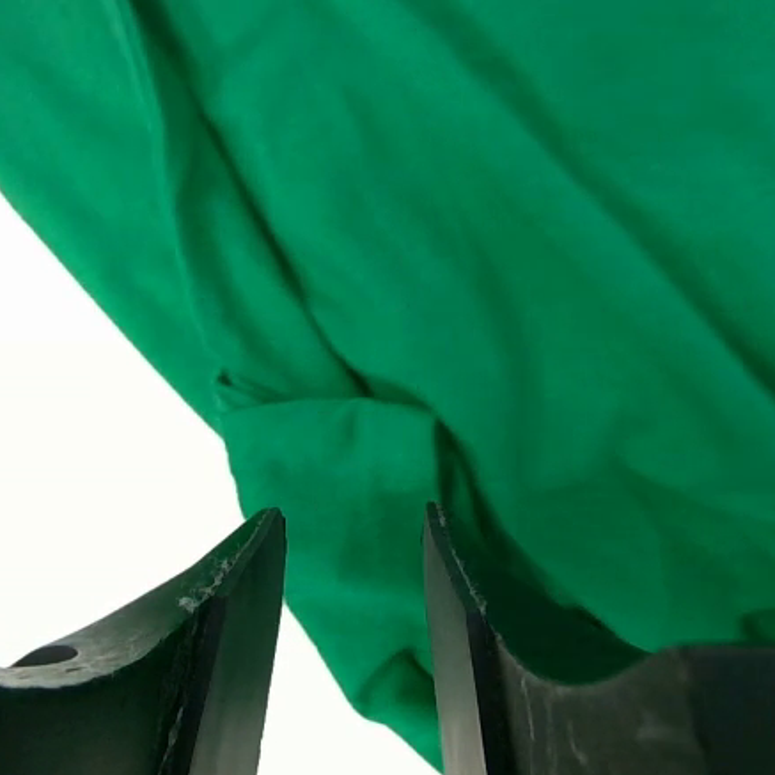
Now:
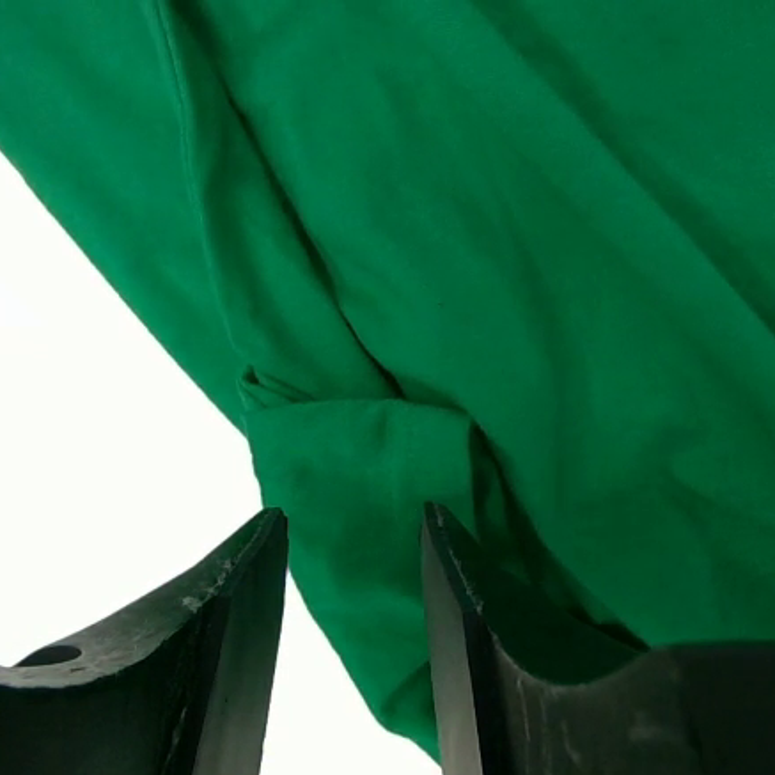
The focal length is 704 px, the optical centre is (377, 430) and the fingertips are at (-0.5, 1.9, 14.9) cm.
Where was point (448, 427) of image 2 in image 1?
[414, 424]
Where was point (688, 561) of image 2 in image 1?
[642, 545]
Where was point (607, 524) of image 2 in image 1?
[566, 512]
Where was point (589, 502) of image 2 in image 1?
[549, 492]
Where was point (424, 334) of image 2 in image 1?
[390, 335]
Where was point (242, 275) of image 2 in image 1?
[213, 282]
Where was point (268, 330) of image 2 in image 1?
[240, 334]
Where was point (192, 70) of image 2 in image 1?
[162, 85]
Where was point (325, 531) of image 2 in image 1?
[299, 524]
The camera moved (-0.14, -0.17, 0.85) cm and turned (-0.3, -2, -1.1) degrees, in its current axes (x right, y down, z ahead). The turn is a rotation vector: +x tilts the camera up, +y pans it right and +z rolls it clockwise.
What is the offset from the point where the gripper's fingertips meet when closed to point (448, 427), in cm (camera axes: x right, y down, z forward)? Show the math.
Match in image 1: (414, 424)
Lens distortion: small
Corrected for the turn = (414, 424) rotated by (0.3, 2, 1.1) degrees = (439, 421)
Disparity in x = 439 − 448 = -9 px, too small to triangulate
Estimated depth ≈ 17.4 cm
Right of the camera = (x − centre x) × depth ÷ focal length = (448 − 377) × 17.4 ÷ 704 = 1.8 cm
Down from the camera = (y − centre y) × depth ÷ focal length = (427 − 430) × 17.4 ÷ 704 = -0.1 cm
From the fingertips = (right, down, depth) − fingertips = (1.8, -0.1, 17.4) − (-0.5, 1.9, 14.9) = (2.3, -2.0, 2.5) cm
Is that point where the fingertips would close? no
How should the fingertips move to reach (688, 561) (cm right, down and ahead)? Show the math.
Match in image 1: (642, 545)
Lens distortion: small, but there's too little parallax to triangulate reliably
Estimated depth ≈ 16.9 cm
Right of the camera = (x − centre x) × depth ÷ focal length = (688 − 377) × 16.9 ÷ 704 = 7.5 cm
Down from the camera = (y − centre y) × depth ÷ focal length = (561 − 430) × 16.9 ÷ 704 = 3.1 cm
From the fingertips = (right, down, depth) − fingertips = (7.5, 3.1, 16.9) − (-0.5, 1.9, 14.9) = (8.0, 1.2, 2.0) cm
Is that point where the fingertips would close? no
